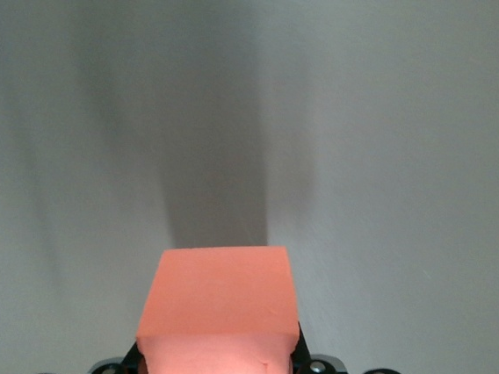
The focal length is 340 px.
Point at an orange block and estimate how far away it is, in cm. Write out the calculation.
Location: (217, 337)
Edges: (137, 334), (298, 334)
Apparent size = 298 - 137 = 161 px
Actual size ~ 5.8 cm
Distance from the camera = focal length * actual size / apparent size = 340 * 5.8 / 161 = 12.2 cm
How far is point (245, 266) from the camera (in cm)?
15.7
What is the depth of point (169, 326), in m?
0.126
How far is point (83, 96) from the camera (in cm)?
22.7
